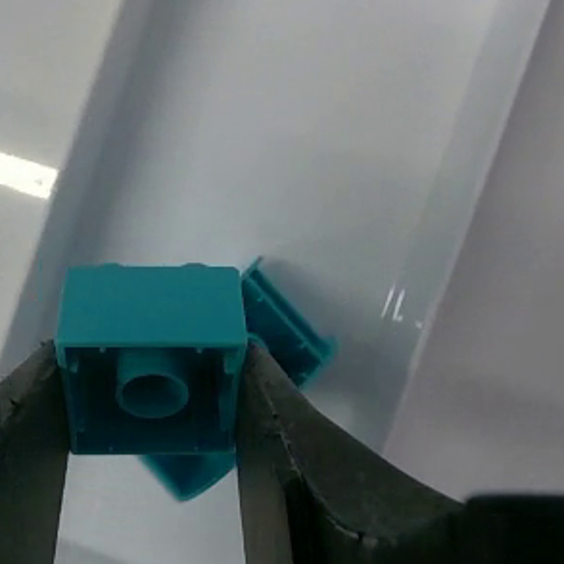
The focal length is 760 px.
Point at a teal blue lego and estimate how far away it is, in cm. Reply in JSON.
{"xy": [150, 342], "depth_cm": 12.4}
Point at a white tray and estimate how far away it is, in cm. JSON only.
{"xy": [256, 25], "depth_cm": 22.2}
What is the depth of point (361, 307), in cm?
22.5
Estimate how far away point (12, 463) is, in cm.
9.5
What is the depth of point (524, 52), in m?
0.19
